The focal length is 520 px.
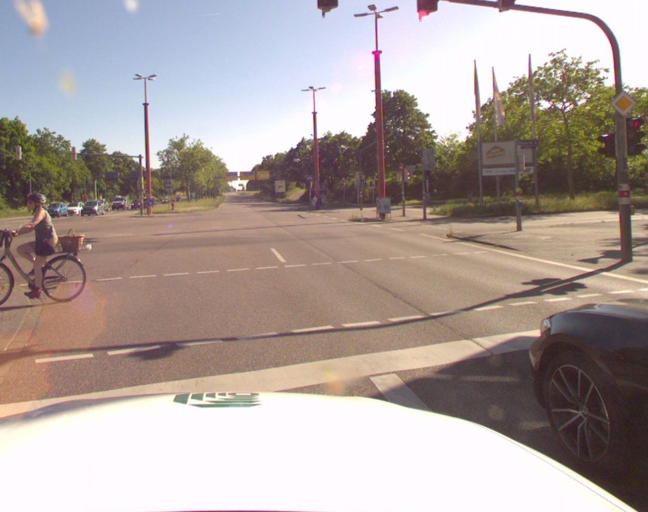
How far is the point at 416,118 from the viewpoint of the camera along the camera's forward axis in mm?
64579

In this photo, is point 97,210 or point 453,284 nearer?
point 453,284

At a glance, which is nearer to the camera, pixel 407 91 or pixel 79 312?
pixel 79 312

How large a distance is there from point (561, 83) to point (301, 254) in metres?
32.5

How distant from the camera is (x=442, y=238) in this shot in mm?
18763

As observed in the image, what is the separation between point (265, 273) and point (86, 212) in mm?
42030

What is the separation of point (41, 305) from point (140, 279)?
96.3 inches

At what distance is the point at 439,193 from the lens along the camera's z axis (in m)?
69.6

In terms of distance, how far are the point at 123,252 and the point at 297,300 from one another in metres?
8.10

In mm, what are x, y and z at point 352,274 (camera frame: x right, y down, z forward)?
(452, 345, 10632)

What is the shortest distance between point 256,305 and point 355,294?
176cm

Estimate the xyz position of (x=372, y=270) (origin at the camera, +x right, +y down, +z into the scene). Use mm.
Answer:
(890, 261, 11393)

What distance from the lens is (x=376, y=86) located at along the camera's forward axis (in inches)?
1277

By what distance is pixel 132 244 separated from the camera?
55.2ft

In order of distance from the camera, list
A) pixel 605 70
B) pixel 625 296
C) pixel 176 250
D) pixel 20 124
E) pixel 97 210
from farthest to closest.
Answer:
pixel 20 124 → pixel 97 210 → pixel 605 70 → pixel 176 250 → pixel 625 296

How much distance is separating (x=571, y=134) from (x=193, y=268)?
120ft

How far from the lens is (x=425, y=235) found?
20.1 metres

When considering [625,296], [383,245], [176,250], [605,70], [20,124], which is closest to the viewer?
[625,296]

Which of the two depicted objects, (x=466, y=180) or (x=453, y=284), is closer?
(x=453, y=284)

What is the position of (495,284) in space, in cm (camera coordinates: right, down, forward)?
(274, 42, 976)

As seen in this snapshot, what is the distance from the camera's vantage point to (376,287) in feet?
30.4

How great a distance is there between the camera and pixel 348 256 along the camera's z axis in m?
13.8

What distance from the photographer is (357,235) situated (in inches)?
792
